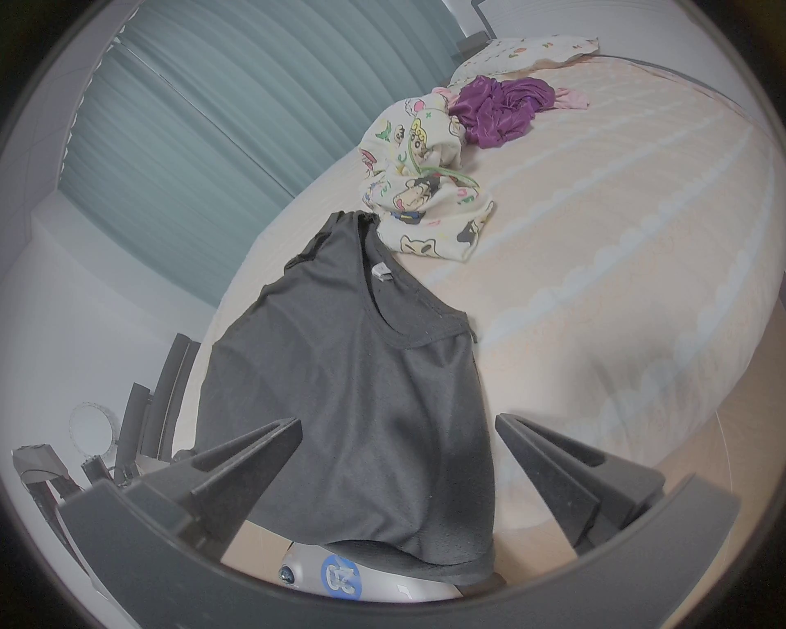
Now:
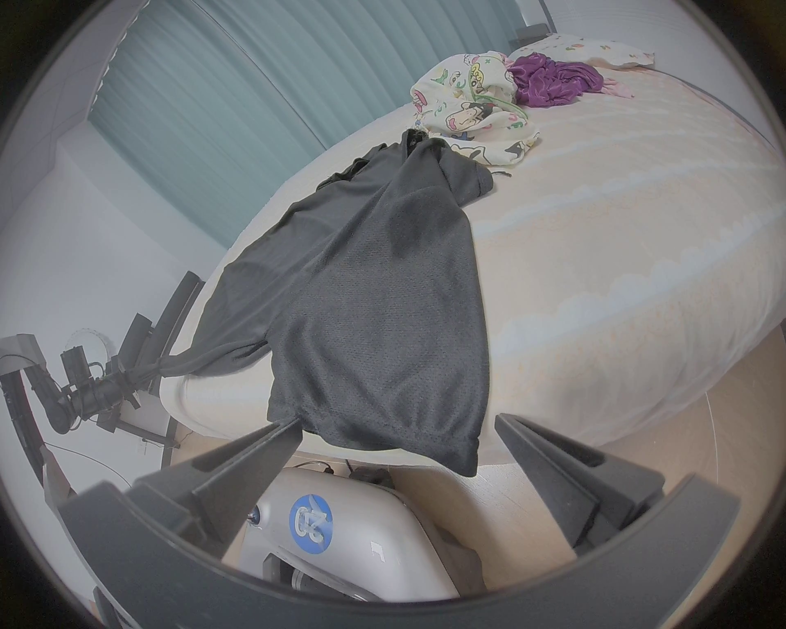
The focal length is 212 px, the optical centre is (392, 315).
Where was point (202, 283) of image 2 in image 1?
[193, 345]
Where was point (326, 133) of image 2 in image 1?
[291, 181]
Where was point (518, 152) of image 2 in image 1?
[471, 239]
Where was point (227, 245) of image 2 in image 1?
[212, 304]
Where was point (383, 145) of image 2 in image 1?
[341, 213]
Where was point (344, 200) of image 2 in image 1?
[311, 287]
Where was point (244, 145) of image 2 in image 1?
[213, 202]
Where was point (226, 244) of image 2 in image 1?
[211, 303]
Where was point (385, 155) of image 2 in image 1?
[342, 232]
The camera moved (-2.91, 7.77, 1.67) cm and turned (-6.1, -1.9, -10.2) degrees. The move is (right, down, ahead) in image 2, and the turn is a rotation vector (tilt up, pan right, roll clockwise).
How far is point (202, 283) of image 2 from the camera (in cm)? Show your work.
In image 1: (193, 345)
Lens distortion: too large to triangulate
Estimated depth ~ 170.7 cm
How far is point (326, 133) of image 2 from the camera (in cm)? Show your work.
In image 1: (291, 181)
Lens distortion: too large to triangulate
Estimated depth ~ 121.3 cm
